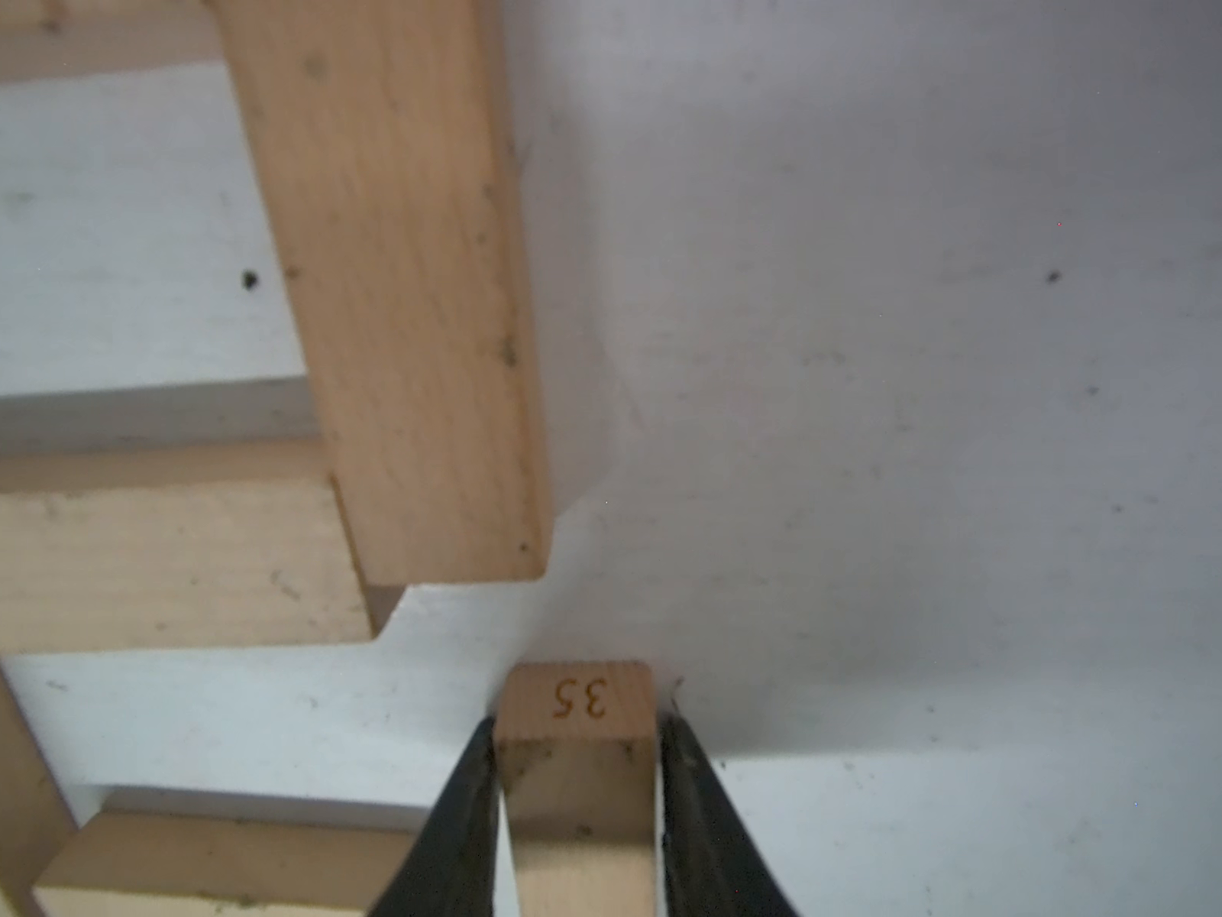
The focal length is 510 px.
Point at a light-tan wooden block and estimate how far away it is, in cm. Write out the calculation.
Position in the image: (579, 711)
Edge pixels: (504, 789), (654, 789)
Apparent size = 654 - 504 = 150 px
Physical size ≈ 2.3 cm
Distance = focal length * physical size / apparent size = 510 * 2.3 / 150 = 7.8 cm
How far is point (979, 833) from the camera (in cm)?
10.1
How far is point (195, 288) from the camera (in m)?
0.065
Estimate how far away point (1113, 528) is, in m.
0.075
